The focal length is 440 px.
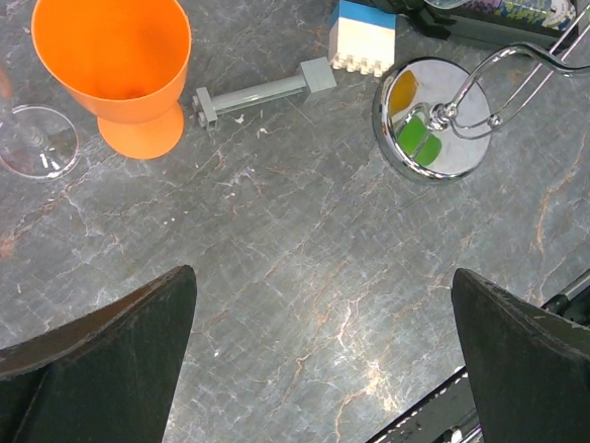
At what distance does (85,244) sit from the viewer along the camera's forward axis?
0.40m

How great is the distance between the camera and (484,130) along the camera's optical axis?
0.48 meters

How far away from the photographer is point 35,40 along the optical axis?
9.87 inches

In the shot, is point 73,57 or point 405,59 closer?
point 73,57

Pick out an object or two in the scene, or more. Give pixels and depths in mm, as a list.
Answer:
- orange cup [113, 61]: 331 mm

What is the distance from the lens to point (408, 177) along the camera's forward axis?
47.7cm

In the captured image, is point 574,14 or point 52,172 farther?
point 574,14

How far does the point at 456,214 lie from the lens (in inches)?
19.30

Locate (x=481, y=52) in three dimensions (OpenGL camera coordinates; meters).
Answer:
(0.229, 0.207, -0.516)

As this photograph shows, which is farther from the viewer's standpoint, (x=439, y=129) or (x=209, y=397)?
(x=439, y=129)

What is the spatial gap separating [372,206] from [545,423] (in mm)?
391

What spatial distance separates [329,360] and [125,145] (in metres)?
0.28

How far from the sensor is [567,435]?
2.91 inches

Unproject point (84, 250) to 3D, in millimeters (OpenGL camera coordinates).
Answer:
(-184, -25, -399)

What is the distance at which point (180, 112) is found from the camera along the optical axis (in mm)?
425

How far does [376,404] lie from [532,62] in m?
0.46

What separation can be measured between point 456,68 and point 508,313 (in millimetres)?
450

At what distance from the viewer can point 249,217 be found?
1.427 feet
